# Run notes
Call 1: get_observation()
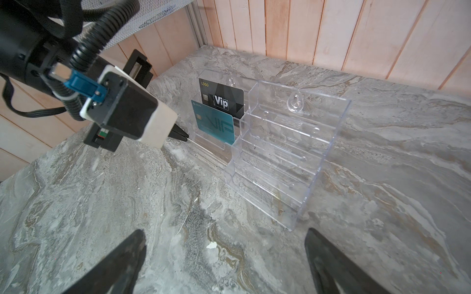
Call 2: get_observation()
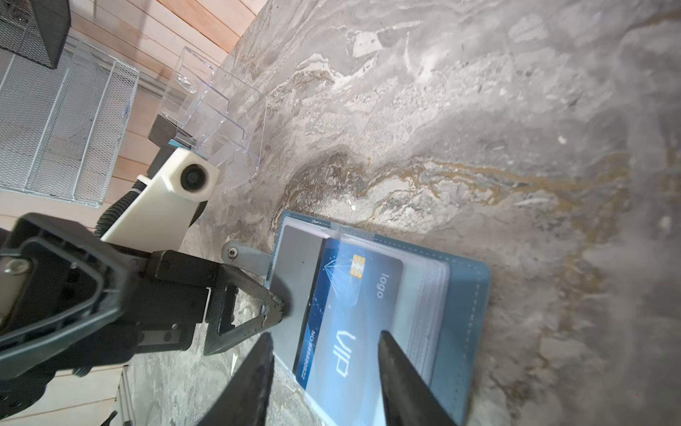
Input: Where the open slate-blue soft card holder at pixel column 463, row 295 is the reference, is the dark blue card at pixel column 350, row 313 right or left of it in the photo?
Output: Left.
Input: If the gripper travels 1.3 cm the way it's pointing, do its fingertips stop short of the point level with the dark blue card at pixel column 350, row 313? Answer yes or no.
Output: Yes.
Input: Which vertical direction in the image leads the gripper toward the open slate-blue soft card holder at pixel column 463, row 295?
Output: Up.
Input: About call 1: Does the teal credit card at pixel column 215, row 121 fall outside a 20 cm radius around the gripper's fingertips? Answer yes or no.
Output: No.
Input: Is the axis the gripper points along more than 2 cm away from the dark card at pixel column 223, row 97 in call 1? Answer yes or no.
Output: Yes.
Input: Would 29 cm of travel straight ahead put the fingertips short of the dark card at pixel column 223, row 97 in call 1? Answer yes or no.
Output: No.
